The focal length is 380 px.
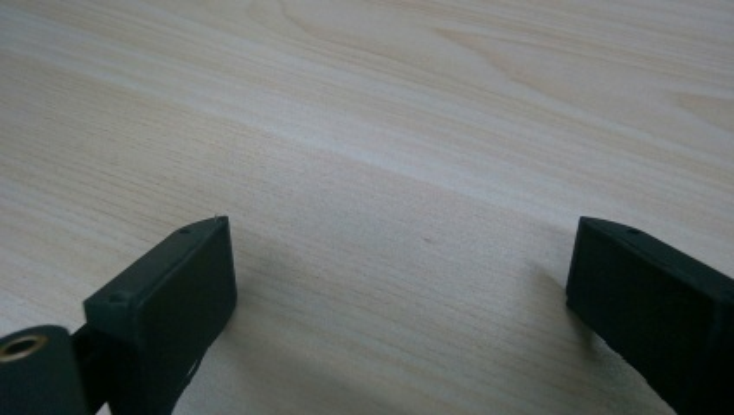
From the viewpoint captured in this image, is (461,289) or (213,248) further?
(461,289)

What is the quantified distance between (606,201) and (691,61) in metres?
0.077

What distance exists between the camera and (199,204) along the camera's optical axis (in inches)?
4.46

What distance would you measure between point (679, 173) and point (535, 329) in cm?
7.2

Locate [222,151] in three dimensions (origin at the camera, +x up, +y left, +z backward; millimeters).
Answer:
(18, 47, -122)

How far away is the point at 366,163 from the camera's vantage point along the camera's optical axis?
0.120m

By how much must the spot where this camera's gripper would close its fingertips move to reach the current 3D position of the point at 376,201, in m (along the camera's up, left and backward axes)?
(0.008, 0.006, -0.001)

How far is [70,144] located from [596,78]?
0.605ft

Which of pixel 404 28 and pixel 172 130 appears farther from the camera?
pixel 404 28

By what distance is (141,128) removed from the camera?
0.127m

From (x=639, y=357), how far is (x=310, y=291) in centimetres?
7.3

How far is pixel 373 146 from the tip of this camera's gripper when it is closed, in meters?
0.029

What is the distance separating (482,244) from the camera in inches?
4.20

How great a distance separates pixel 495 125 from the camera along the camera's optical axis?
0.126 meters

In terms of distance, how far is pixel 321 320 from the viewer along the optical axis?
0.097 metres

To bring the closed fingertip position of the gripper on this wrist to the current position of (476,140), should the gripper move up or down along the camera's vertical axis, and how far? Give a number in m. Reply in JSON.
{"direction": "up", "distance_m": 0.028}

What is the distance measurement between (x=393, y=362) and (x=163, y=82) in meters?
0.125

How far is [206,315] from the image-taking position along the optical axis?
2.89 inches

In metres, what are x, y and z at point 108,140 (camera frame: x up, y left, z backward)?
(0.022, 0.086, -0.125)

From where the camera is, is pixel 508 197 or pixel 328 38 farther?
pixel 328 38

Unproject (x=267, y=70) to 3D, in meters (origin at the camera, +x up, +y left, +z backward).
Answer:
(0.051, 0.037, -0.139)

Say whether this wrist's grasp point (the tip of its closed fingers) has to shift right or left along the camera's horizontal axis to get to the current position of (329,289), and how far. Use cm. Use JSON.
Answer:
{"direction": "left", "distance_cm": 1.9}

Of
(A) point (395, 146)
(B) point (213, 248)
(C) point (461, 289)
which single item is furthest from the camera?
(A) point (395, 146)

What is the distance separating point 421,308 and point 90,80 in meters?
0.143

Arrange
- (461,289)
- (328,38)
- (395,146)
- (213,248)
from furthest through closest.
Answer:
(328,38) > (395,146) > (461,289) > (213,248)

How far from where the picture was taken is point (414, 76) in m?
0.137

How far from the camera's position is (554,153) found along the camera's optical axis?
12.1 cm
